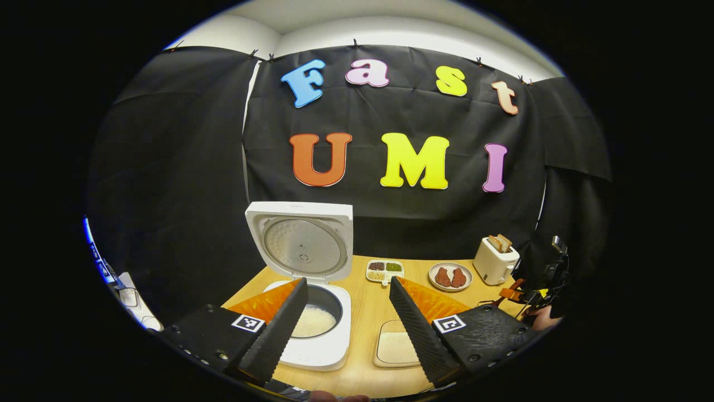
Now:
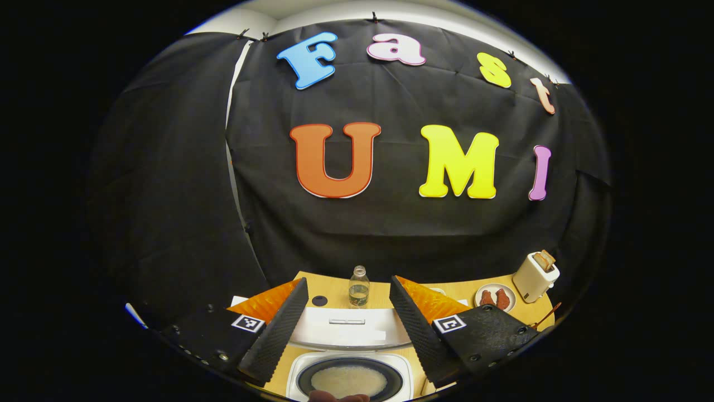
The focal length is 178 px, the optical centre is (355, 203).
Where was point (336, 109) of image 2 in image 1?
[322, 123]
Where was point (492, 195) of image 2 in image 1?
[444, 186]
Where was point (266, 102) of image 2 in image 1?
[273, 116]
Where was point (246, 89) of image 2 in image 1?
[258, 104]
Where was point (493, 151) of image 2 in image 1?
[444, 151]
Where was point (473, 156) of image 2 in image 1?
[425, 155]
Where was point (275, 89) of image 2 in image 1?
[280, 105]
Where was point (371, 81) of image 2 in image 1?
[347, 102]
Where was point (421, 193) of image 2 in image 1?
[382, 183]
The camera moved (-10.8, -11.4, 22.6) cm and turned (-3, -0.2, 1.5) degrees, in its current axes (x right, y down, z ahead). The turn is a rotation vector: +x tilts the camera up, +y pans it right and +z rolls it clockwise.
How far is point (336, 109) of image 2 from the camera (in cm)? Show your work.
In image 1: (322, 123)
Lens distortion: too large to triangulate
Estimated depth ≈ 54.9 cm
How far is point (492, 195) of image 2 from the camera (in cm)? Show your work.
In image 1: (444, 186)
Lens distortion: too large to triangulate
Estimated depth ≈ 54.9 cm
